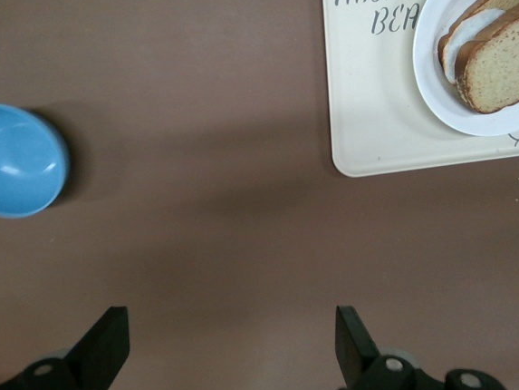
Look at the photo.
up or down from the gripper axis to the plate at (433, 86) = up
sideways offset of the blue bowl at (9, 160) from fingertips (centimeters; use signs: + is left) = +30.3
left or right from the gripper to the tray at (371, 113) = right
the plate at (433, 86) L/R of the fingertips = right
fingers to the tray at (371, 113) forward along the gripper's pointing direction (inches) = 12.3
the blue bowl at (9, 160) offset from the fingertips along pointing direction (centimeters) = 28.4
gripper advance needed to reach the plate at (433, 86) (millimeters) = 296
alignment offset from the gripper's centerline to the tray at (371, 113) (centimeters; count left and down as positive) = (-16.4, -12.4)
